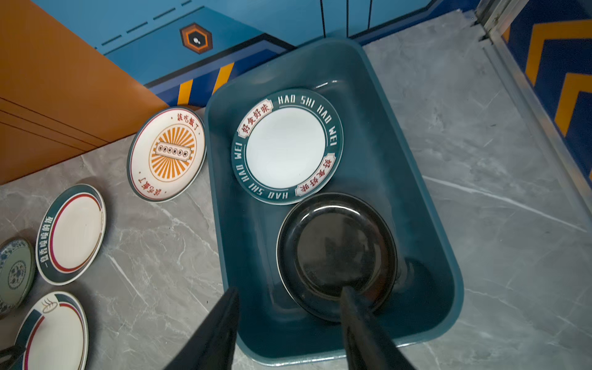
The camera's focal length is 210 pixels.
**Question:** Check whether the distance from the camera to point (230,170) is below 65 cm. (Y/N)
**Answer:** Y.

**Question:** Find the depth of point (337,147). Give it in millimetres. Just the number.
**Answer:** 297

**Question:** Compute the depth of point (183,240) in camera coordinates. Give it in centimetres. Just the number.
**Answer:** 36.3

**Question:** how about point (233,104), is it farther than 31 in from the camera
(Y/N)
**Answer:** N.

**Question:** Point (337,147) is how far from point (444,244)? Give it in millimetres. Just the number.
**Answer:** 162

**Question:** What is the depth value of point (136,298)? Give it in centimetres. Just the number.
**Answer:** 36.1

